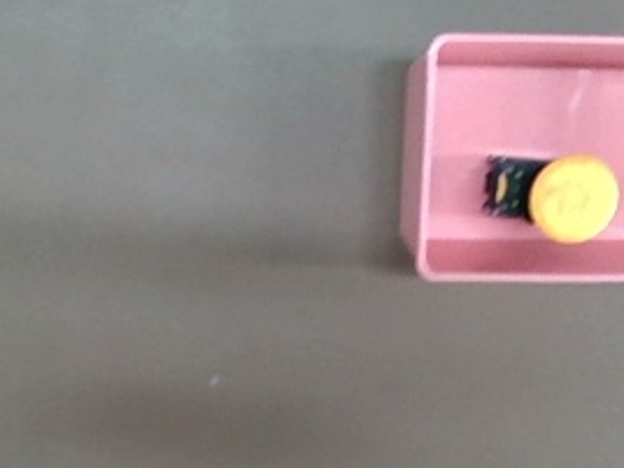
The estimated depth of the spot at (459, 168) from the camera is 49 cm.
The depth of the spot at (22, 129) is 45 cm.
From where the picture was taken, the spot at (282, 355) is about 49 cm away.
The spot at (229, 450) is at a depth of 49 cm.
